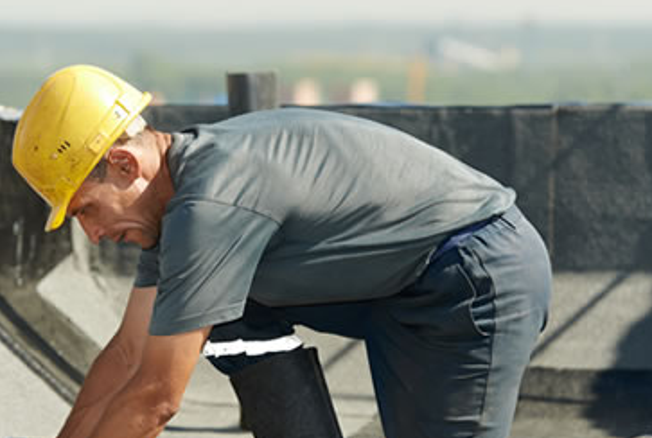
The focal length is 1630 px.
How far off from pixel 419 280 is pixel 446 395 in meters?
0.32

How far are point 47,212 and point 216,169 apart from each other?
3815mm

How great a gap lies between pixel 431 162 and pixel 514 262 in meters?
0.35

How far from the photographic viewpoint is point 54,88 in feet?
14.3

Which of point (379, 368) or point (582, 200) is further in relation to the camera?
point (582, 200)

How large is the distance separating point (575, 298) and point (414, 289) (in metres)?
3.24

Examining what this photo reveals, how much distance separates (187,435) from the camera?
6.66 m

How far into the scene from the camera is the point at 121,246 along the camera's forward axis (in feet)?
26.7

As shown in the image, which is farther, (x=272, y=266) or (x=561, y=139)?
(x=561, y=139)

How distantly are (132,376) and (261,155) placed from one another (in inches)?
27.0

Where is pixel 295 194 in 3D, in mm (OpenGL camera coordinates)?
(-78, 62, -4174)

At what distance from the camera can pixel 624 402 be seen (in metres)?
7.23

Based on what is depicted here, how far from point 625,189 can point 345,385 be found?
156 cm

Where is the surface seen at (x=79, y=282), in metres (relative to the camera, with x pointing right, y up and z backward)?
(-1.21, -0.31, -7.95)

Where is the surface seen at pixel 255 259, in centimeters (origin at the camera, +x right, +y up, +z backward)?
(-18, -10, -409)

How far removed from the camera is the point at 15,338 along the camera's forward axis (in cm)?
705

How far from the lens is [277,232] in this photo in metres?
4.21

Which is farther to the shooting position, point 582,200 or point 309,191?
point 582,200

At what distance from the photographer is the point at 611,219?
757 centimetres

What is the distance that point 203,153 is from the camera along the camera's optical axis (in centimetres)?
420

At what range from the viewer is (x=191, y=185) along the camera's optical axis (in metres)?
4.08
